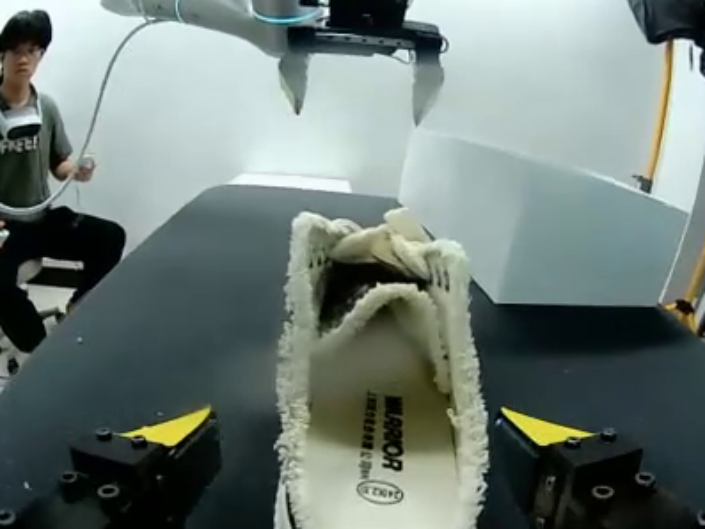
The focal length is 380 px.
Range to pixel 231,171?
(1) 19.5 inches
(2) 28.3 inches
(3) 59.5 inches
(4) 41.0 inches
(3) 59.5 inches
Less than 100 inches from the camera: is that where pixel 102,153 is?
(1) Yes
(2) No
(1) Yes
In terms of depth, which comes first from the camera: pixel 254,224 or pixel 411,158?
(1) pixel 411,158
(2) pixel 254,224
(2) pixel 254,224
